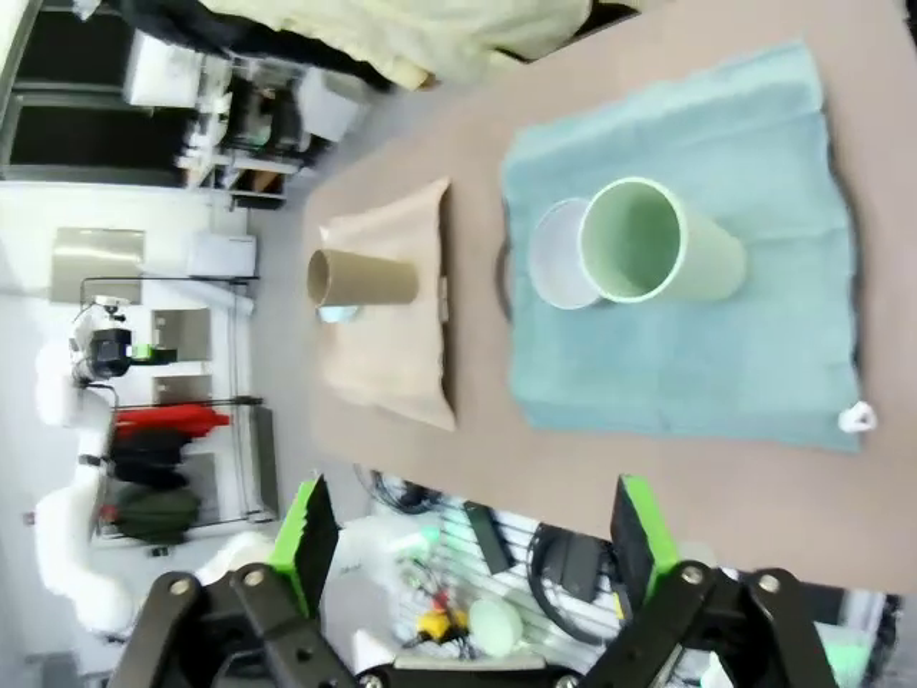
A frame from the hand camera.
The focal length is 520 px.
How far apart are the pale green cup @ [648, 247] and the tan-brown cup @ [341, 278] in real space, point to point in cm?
43.9 centimetres

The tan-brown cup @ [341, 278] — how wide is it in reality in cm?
7.1 centimetres

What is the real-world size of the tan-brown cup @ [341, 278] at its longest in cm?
16.8 centimetres

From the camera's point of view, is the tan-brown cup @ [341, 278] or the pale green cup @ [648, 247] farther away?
the tan-brown cup

